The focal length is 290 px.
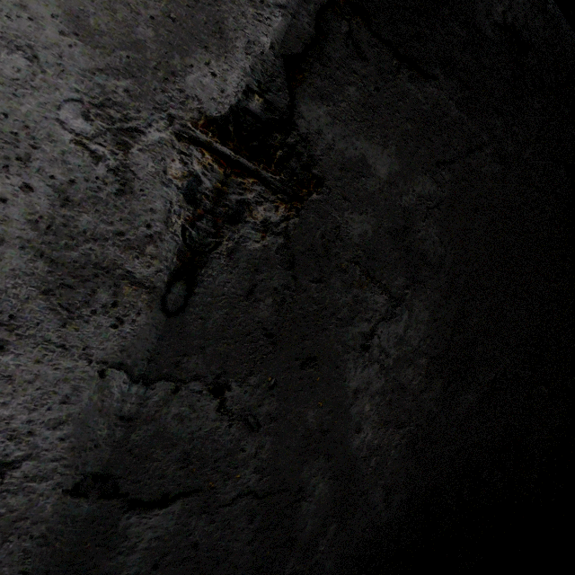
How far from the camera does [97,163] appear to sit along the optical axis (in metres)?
1.28

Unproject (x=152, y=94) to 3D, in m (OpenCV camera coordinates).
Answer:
(-0.64, -0.91, 1.36)

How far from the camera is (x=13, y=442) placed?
3.89 feet

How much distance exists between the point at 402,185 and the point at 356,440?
1.78 m

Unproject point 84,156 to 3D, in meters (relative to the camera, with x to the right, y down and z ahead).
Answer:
(-0.89, -0.57, 1.26)

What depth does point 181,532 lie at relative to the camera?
58.0 inches

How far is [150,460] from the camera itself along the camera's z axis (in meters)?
1.40

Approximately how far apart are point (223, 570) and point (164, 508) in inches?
20.8

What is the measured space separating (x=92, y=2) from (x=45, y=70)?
15.1 inches

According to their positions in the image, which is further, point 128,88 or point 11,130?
point 128,88

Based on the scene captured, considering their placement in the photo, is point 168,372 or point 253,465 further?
point 253,465

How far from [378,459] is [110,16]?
289cm

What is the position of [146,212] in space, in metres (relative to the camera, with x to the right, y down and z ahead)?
(-0.67, -0.36, 1.37)

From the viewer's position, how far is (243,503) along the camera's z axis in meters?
1.60

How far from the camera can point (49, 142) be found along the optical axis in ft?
3.96

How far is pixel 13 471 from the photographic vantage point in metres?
1.19

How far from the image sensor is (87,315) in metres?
1.28

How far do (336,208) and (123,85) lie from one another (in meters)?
1.24

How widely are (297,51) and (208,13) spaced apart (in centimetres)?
50

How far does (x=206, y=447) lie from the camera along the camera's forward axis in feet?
4.96

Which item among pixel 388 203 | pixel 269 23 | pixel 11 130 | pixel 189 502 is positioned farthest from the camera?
pixel 388 203

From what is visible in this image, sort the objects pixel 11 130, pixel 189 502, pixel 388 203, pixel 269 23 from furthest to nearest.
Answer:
pixel 388 203, pixel 269 23, pixel 189 502, pixel 11 130

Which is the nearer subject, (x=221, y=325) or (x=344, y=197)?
(x=221, y=325)
